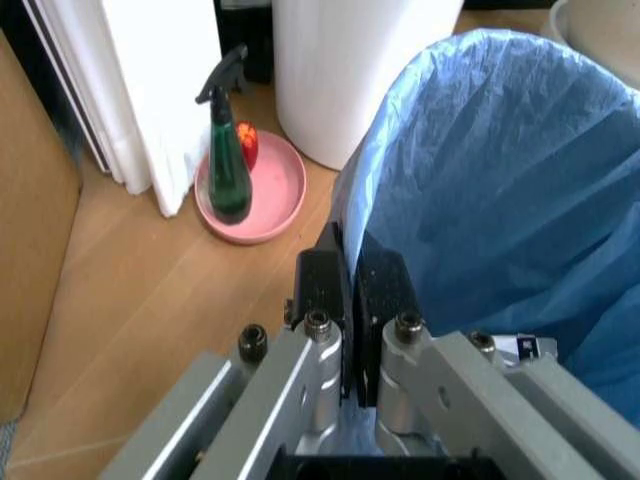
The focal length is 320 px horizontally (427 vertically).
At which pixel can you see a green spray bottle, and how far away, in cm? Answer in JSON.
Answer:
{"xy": [228, 161], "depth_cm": 52.4}

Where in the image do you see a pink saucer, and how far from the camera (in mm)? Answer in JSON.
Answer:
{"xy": [265, 195], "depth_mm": 632}

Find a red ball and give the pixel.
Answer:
(247, 142)

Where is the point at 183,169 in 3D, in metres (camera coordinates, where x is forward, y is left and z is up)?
(0.576, 0.236, 0.094)

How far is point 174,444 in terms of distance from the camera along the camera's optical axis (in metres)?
0.065

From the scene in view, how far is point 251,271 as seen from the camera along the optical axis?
56.4 centimetres

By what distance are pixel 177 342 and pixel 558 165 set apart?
0.497 meters

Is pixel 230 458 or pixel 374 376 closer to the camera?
pixel 230 458

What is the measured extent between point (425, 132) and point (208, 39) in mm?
447

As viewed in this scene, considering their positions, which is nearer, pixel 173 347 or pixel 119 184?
pixel 173 347

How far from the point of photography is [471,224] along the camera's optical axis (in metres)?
0.235

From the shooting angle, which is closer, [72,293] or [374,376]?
[374,376]

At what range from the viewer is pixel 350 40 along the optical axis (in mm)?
510

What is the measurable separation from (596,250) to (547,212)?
32mm

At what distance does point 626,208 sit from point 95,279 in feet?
2.113

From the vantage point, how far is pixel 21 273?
434mm

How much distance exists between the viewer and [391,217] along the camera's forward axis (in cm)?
21.2

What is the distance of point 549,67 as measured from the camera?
6.64 inches

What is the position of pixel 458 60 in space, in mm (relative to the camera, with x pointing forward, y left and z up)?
(156, -69, 65)

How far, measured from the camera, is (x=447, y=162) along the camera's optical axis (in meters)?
0.200
